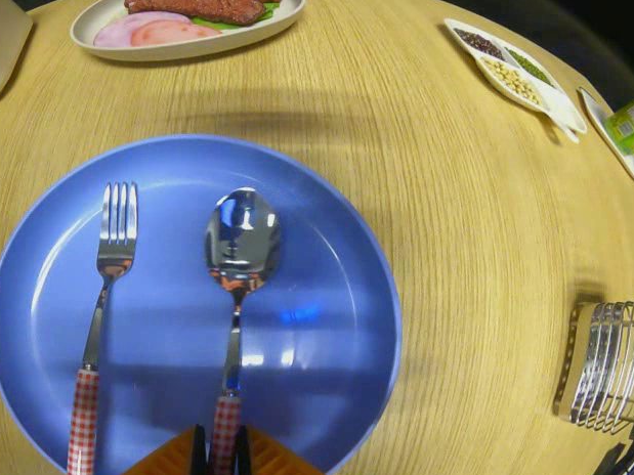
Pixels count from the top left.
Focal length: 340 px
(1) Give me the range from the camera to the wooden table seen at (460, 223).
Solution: 19.2 centimetres
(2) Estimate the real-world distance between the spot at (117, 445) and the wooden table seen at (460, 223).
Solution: 24.1 centimetres
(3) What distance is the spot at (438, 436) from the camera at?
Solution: 15.4 centimetres
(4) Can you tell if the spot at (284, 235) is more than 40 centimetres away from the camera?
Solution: no
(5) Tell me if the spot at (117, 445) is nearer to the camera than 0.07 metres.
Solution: no
